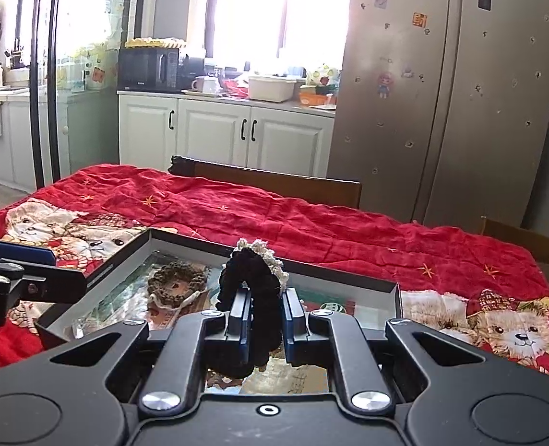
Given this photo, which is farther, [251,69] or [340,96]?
[251,69]

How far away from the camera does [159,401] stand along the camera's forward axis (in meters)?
0.06

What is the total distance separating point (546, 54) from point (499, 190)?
2.046 feet

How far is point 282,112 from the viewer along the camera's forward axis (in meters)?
1.78

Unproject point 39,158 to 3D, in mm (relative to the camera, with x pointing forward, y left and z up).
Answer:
(1640, 1295, 342)

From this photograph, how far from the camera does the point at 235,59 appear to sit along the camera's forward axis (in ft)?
7.09

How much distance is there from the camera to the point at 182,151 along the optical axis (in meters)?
2.01

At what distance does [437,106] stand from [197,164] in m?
0.96

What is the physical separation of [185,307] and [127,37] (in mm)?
2330

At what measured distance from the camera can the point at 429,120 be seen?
126.7 cm

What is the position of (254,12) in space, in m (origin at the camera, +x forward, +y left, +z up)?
(2.034, 0.127, 1.366)

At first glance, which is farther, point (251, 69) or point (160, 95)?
point (251, 69)

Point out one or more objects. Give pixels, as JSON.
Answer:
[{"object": "black scrunchie", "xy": [250, 292]}]

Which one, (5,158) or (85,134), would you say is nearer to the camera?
(85,134)

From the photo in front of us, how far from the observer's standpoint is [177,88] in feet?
6.28

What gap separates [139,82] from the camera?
6.441 feet

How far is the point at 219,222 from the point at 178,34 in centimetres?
207.0

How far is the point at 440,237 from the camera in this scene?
584mm
